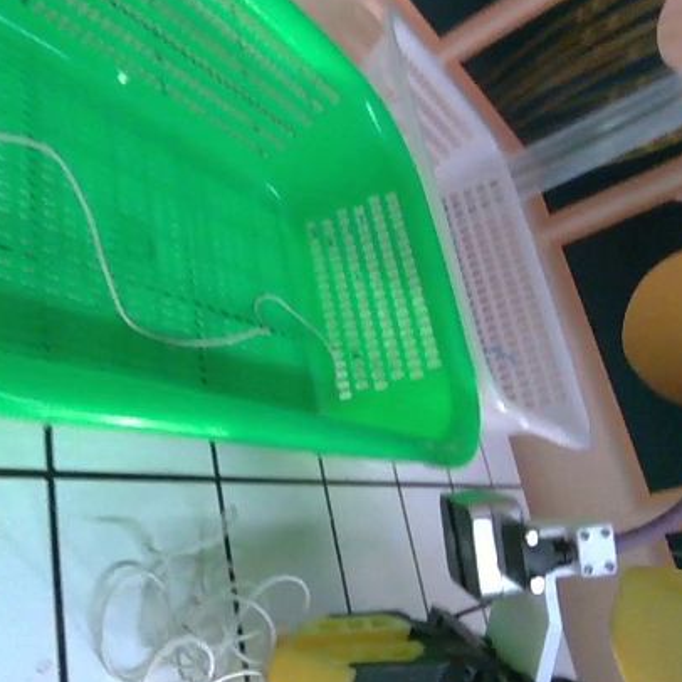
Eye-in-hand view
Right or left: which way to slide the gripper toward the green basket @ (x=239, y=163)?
left
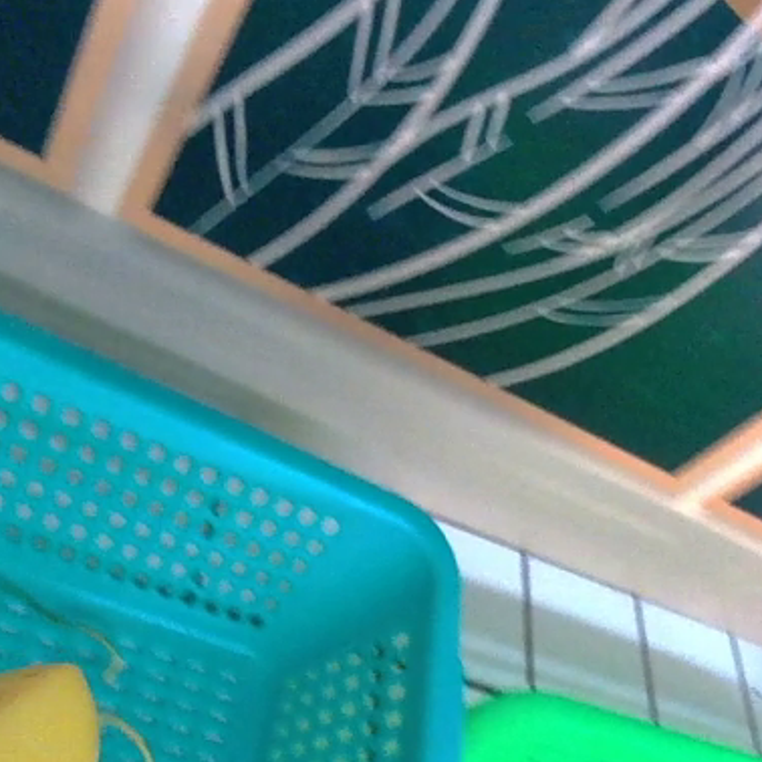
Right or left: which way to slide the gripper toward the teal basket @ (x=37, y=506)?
left
